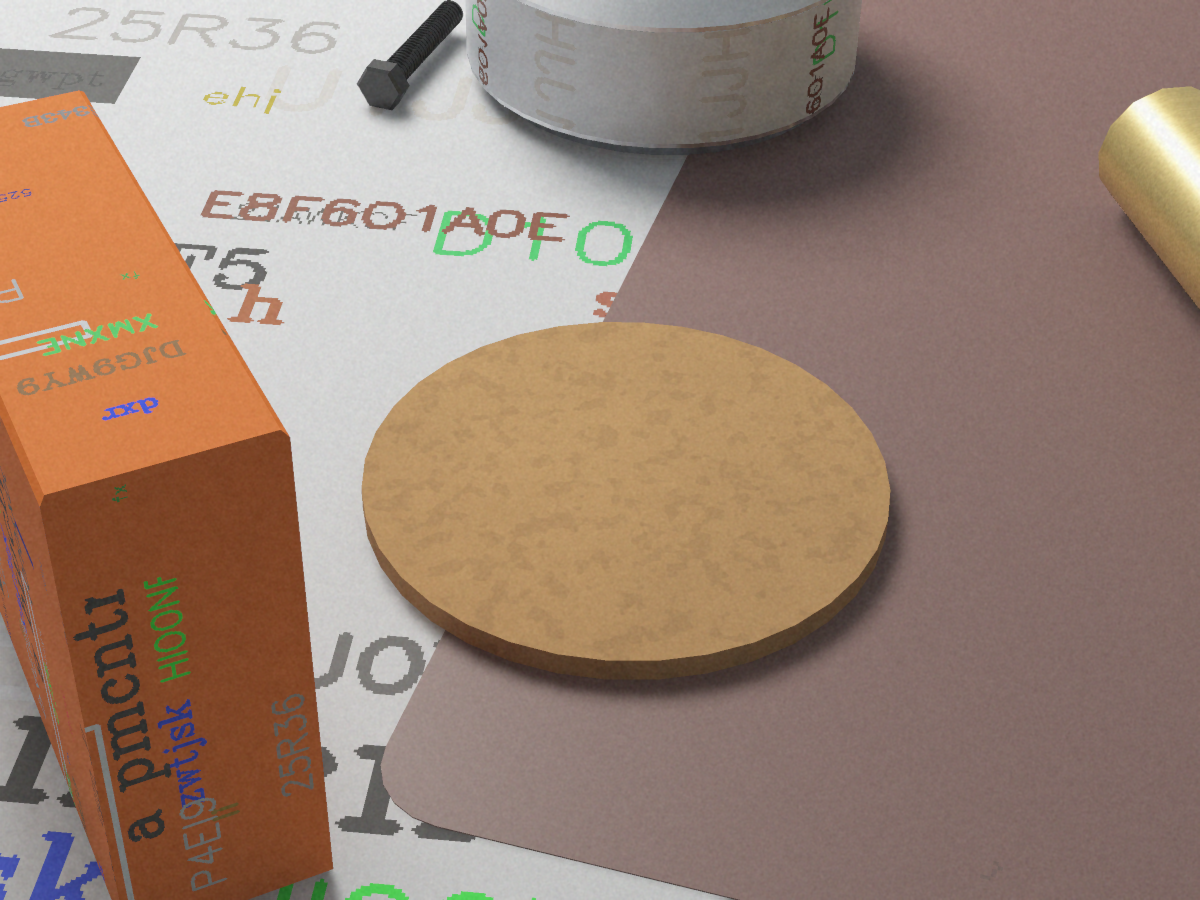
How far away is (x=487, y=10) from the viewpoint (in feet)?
1.40

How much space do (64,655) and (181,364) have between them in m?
0.04

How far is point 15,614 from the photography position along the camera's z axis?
292 millimetres

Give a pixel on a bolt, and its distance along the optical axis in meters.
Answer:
(396, 71), 0.436 meters

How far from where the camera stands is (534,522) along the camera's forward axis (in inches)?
13.02

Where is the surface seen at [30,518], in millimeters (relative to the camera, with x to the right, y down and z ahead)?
(-65, 8, 236)

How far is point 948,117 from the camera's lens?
441mm

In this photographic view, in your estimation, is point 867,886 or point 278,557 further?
point 867,886

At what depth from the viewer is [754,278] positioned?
0.39 meters

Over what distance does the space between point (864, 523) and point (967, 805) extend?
0.185ft

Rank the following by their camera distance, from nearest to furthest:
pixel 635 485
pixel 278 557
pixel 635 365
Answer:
pixel 278 557 → pixel 635 485 → pixel 635 365

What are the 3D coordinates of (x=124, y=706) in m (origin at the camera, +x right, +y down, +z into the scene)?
(-0.056, 0.030, 0.246)

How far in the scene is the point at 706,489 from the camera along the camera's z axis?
33.8 cm

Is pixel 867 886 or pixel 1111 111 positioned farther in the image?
pixel 1111 111

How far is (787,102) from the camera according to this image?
0.42 m

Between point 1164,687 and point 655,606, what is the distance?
77 mm

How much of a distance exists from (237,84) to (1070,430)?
0.649ft

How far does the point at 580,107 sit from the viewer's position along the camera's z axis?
0.42 meters
